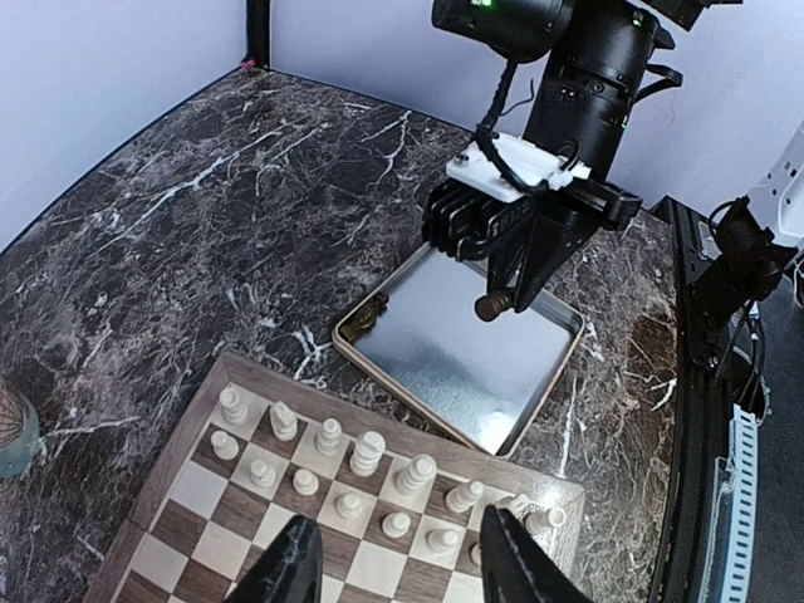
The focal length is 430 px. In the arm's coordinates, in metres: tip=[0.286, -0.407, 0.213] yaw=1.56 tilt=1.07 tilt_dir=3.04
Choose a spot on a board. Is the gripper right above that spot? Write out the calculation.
Board: pixel (202, 521)
Where the gripper would land: (356, 562)
Gap right in the image ~ -0.097 m
Gap up in the image ~ 0.016 m
Image right, in the arm's axes = (cos(yaw), sin(yaw)) = (cos(1.56), sin(1.56)) = (0.011, 1.000)
Image up, in the arm's axes = (-sin(yaw), cos(yaw)) = (-1.000, 0.011)
Move = gap right * image right + gap up * image up = -0.097 * (0.011, 1.000) + 0.016 * (-1.000, 0.011) = (-0.017, -0.097) m
New position = tip + move = (0.286, -0.407) + (-0.017, -0.097) = (0.269, -0.504) m
Length of the move = sqrt((-0.017)**2 + (-0.097)**2) = 0.098 m
Lined up (within 0.02 m)? 0.098 >= 0.02, so no
